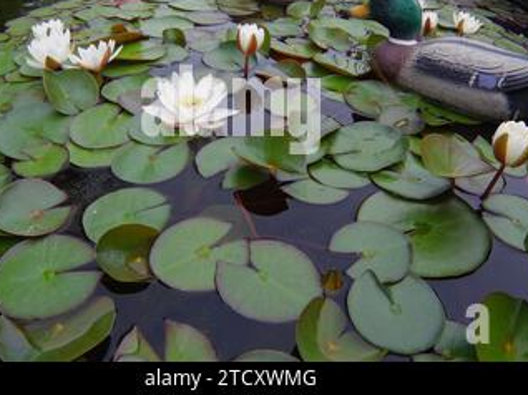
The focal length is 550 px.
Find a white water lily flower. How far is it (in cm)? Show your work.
Pixel: (191, 103)
Edge pixels: (145, 107), (238, 112)
Apparent size = √((238 - 145)² + (112 - 107)²) = 93 px
True size ≈ 12.6 cm
Depth = focal length · true size / apparent size = 550 · 12.6 / 93 = 74.5 cm
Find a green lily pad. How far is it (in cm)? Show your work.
Pixel: (434, 233)
Edge pixels: (364, 201), (487, 256)
Apparent size = √((487 - 364)² + (256 - 201)²) = 135 px
True size ≈ 16.6 cm
Depth = focal length · true size / apparent size = 550 · 16.6 / 135 = 67.6 cm
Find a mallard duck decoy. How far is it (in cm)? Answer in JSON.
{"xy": [460, 65], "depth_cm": 88.2}
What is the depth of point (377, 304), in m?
0.592
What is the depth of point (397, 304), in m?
0.594
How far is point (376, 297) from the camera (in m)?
0.597
